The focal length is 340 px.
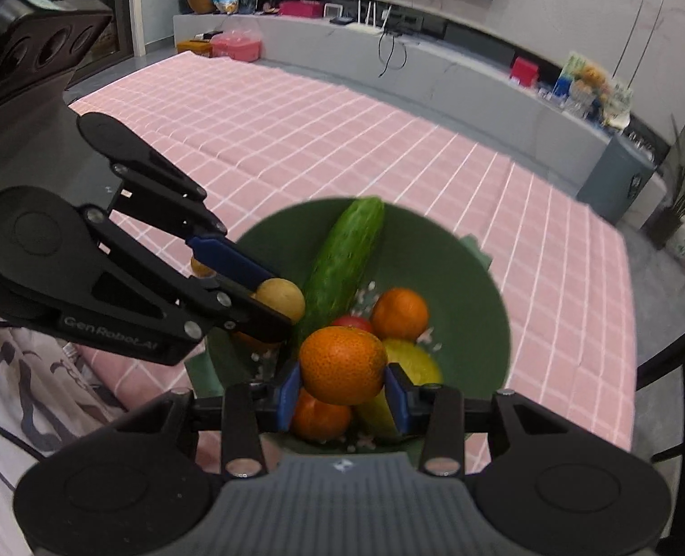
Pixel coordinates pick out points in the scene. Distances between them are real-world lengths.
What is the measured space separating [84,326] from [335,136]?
0.450m

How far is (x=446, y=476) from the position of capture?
0.050m

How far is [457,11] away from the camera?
4.158 ft

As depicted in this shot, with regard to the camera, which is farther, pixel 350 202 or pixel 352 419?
pixel 350 202

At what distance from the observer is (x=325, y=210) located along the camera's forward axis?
0.252 metres

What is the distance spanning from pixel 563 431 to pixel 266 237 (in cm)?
21.5

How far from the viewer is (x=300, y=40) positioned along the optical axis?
1.577 metres

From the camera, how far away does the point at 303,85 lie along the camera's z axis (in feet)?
1.908

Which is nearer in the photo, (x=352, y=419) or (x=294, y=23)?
(x=352, y=419)

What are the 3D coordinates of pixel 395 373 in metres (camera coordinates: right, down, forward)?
(0.021, 0.038, 0.131)

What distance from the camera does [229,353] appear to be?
0.195 metres

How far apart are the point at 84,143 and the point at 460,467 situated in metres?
0.172

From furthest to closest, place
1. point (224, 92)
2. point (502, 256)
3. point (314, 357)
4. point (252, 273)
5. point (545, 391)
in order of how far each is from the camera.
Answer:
point (224, 92)
point (502, 256)
point (545, 391)
point (252, 273)
point (314, 357)

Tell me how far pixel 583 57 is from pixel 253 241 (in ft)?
5.995

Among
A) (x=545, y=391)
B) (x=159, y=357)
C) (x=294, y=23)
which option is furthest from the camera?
(x=294, y=23)

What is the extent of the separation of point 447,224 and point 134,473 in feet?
1.247

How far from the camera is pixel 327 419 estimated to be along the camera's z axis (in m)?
0.196

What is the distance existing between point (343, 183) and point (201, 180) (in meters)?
0.172

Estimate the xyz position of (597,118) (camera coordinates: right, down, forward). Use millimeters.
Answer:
(1250, -802, 1174)

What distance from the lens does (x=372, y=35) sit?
138.3 cm

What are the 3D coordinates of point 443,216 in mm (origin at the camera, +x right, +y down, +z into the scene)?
(119, -74, 384)

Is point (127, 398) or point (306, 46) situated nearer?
point (127, 398)

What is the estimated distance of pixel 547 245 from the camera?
0.385 metres
